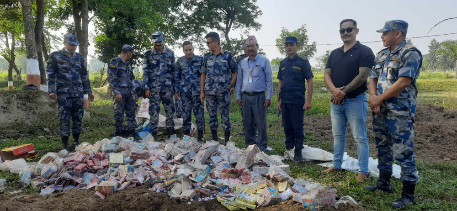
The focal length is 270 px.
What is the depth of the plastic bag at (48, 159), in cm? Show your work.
Opposite edges: (38, 162), (56, 154)
Physical span ≈ 31.1 cm
Span in the image = √((56 − 38)² + (162 − 154)²) = 20 px
Depth = focal length × physical span ÷ span in the image = 270 × 31.1 ÷ 20 = 419.9 cm
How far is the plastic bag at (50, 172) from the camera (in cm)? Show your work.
Opposite edges: (41, 177), (54, 164)
Physical span ≈ 24.4 cm
Span in the image = √((54 − 41)² + (177 − 164)²) = 18 px
Depth = focal length × physical span ÷ span in the image = 270 × 24.4 ÷ 18 = 366.0 cm
